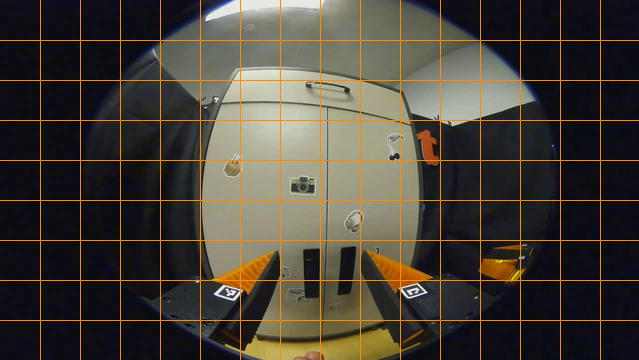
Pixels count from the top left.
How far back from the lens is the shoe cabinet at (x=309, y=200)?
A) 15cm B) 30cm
B
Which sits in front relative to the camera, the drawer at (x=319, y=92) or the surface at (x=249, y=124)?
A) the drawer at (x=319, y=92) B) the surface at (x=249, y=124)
B
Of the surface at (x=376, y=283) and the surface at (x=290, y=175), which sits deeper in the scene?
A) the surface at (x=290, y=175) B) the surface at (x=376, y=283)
A
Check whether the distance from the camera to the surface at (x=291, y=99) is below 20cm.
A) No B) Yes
A
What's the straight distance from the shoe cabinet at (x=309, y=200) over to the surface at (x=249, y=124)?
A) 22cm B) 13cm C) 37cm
A
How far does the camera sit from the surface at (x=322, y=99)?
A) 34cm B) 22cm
A
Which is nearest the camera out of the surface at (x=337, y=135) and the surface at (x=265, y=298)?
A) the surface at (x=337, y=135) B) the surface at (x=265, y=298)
B
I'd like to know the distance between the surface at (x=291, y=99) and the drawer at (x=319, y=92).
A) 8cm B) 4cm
A
